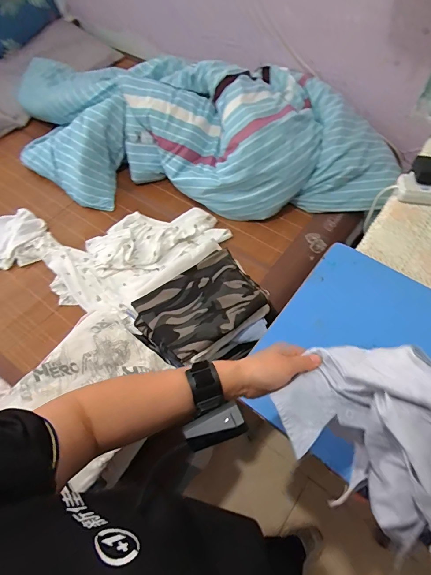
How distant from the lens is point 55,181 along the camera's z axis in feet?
4.57

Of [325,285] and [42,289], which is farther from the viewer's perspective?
[42,289]

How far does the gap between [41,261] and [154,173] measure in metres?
0.55

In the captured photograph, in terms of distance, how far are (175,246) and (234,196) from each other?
10.67 inches

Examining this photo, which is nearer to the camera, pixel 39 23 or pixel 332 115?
pixel 332 115

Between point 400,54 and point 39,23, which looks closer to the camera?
point 400,54

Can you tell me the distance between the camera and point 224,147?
123.2cm

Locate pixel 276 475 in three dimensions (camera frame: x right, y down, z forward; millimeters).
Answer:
(214, 663, 1205)

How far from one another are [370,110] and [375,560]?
156.3cm

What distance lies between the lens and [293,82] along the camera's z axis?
1.33 meters

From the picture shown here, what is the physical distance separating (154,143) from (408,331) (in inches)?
42.39

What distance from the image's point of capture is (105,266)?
116.2 cm

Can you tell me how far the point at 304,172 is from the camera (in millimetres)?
1181

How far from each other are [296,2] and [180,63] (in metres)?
0.50

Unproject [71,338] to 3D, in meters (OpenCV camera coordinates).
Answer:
(-0.297, 0.106, 0.701)

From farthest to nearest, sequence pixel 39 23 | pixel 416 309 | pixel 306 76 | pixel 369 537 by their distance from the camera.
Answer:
1. pixel 39 23
2. pixel 306 76
3. pixel 369 537
4. pixel 416 309

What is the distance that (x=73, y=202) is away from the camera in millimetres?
1391

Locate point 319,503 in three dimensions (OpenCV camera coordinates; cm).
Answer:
(35.0, 72.5, 114.5)

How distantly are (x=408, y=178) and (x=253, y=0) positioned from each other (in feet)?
3.75

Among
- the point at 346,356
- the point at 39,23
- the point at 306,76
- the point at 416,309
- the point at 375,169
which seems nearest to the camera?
the point at 346,356

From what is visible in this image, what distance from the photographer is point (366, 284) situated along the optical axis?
2.304ft

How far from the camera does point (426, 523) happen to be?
390mm

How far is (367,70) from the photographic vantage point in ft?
4.24
